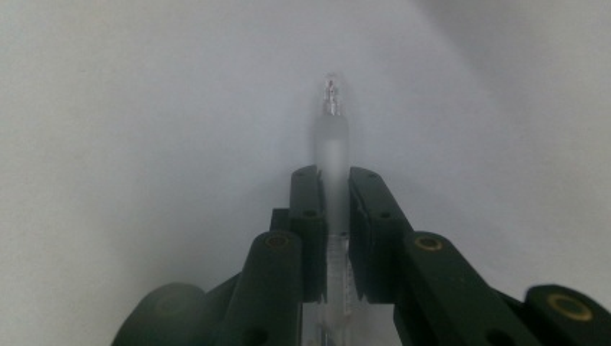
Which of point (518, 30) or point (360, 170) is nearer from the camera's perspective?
point (360, 170)

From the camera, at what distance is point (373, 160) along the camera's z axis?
11.5 centimetres

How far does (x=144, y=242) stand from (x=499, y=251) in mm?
129

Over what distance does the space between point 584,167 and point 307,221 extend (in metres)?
0.112

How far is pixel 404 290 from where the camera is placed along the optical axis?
6.7 centimetres

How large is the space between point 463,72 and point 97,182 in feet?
0.468

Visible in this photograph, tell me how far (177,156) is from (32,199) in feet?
0.183

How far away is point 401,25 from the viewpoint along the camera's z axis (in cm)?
11.9

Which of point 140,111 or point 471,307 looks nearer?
point 471,307

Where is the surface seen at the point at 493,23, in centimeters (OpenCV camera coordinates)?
(7.3, -5.8, 11.9)

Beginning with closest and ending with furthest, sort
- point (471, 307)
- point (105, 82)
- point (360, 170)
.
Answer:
point (471, 307), point (360, 170), point (105, 82)

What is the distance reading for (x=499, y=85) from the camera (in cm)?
11.7

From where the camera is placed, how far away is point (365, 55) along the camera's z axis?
4.65 inches

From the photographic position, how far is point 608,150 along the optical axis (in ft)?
0.379

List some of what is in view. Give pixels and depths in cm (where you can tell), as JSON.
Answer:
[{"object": "white table", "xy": [130, 108], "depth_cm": 11.7}, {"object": "clear pen", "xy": [332, 136]}]

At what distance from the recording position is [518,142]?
116 mm

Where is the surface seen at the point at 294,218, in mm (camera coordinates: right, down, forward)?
(-2, 11, 74)

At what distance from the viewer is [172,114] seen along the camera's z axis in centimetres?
11.6
